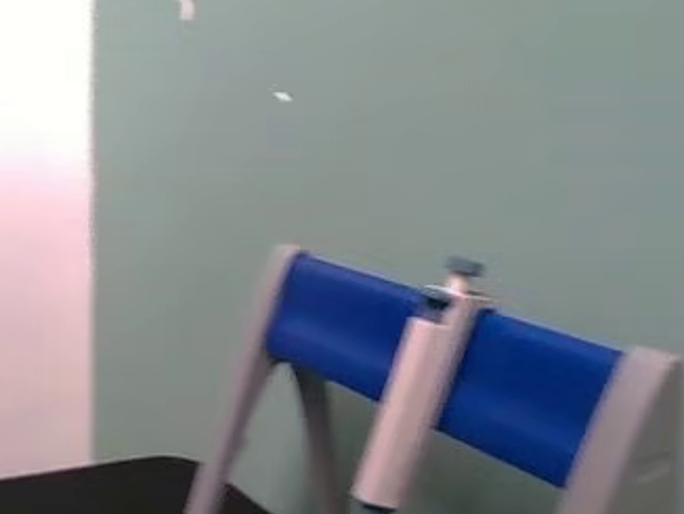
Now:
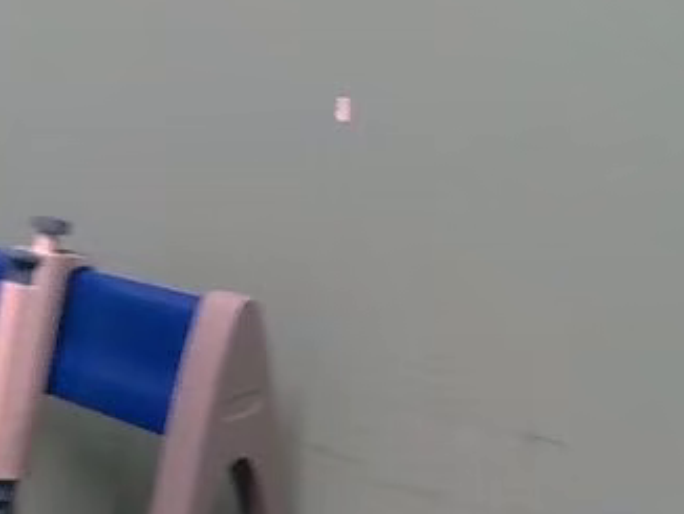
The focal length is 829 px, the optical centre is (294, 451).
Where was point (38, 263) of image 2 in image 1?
[451, 303]
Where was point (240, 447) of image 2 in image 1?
[638, 511]
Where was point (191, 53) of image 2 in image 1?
[619, 99]
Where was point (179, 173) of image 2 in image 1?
[584, 219]
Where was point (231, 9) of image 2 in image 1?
[674, 54]
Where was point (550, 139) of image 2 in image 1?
out of view
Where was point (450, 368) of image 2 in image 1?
out of view
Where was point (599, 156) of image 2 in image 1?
out of view
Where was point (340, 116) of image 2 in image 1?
out of view
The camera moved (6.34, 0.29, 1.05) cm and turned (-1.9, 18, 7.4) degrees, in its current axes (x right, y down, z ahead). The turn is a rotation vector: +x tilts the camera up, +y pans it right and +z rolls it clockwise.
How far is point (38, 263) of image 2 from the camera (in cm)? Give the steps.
In image 1: (451, 303)
Lens distortion: small
With the camera's turn undone = (451, 303) rotated by (1.9, -18, -7.4) degrees = (167, 273)
Disparity in x = 167 - 38 = 129 px
Pixels from centre = 167 - 294 = -127 px
Depth = (focal length × move right - pixels from centre × move ahead) / disparity = (829 × 6.34 - (-127) × 1.05) / 129 = (5255.86 - (-133.35)) / 129 = 5389.21 / 129 = 41.8 cm
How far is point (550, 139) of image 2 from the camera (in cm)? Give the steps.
In image 1: out of view, so can't triangulate
Estimated depth ≈ 36.5 cm
